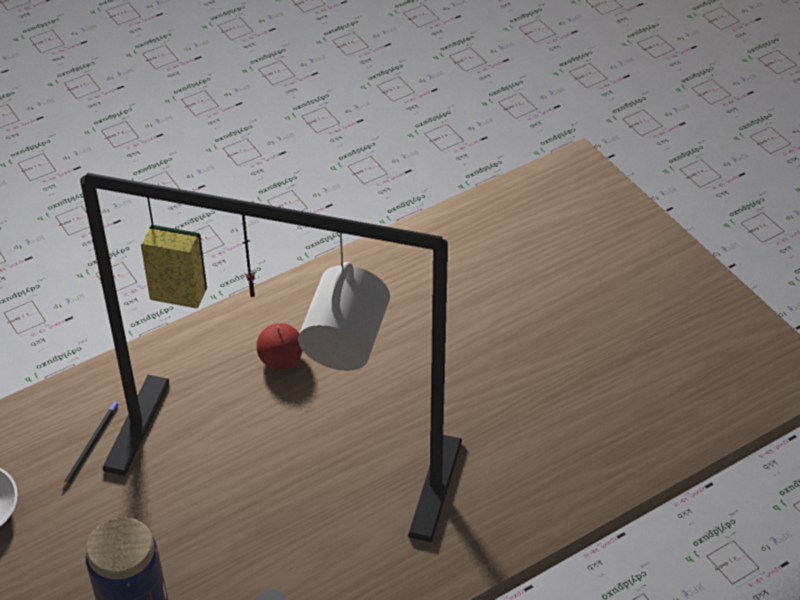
<question>Distance, the pen located at (90, 444) to the mug located at (344, 318)? In m, please. Round it.</question>
<answer>0.5 metres</answer>
<question>Distance, the sponge located at (174, 266) to the point at (98, 474)? In m, please. Round it.</question>
<answer>0.4 metres</answer>
<question>Distance, the jar located at (124, 562) to the point at (474, 181)? In m, please. Round it.</question>
<answer>1.8 metres</answer>
<question>Distance, the point at (273, 564) to the point at (89, 221)? In m, please. Round it.</question>
<answer>0.5 metres</answer>
<question>Distance, the point at (262, 361) to the point at (630, 518)? In m, please. Round it.</question>
<answer>0.5 metres</answer>
<question>Can you see whether the pen located at (90, 444) or the jar located at (124, 562) is farther from the camera?</question>
<answer>the pen</answer>
<question>Of the point at (262, 361) and the sponge located at (174, 266), which one is farther from the camera?</question>
<answer>the point at (262, 361)</answer>
